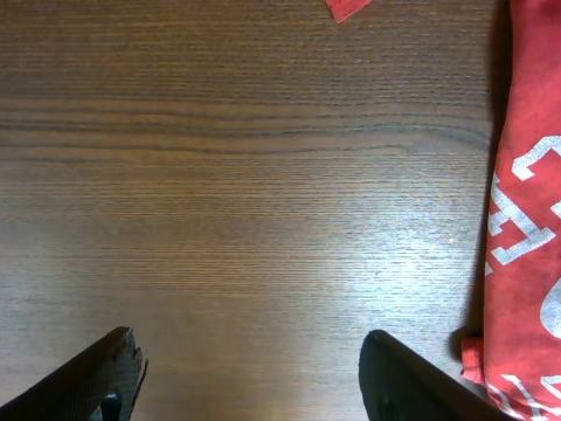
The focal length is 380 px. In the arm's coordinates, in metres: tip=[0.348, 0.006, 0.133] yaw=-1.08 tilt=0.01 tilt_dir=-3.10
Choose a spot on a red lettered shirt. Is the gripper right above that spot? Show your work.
Red lettered shirt: at (551, 374)
Spot straight below the gripper: (250, 166)
Error right in the image ≈ 0.189 m
Error up in the image ≈ -0.120 m
Image right, in the arm's axes = (cos(yaw), sin(yaw)) = (cos(-1.08), sin(-1.08)) = (0.471, -0.882)
Image up, in the arm's axes = (-sin(yaw), cos(yaw)) = (0.882, 0.471)
Move = error right × image right + error up × image up = 0.189 × (0.471, -0.882) + (-0.120) × (0.882, 0.471) = (-0.017, -0.223) m
New position = tip + move = (0.348, 0.006) + (-0.017, -0.223) = (0.331, -0.217) m
Distance to move = √((-0.017)² + (-0.223)²) = 0.224 m
Lined up (within 0.02 m)? 0.224 ≥ 0.02, so no
